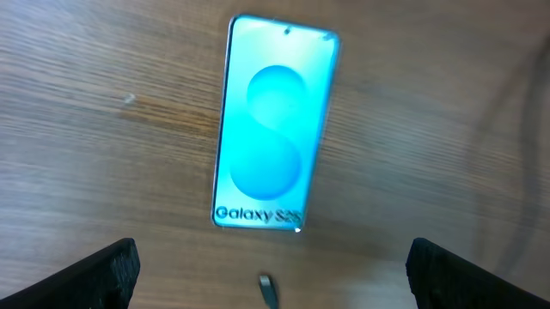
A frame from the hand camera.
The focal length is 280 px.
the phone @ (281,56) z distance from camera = 18 centimetres
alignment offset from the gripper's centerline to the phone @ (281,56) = right: 0 centimetres, up: 5 centimetres
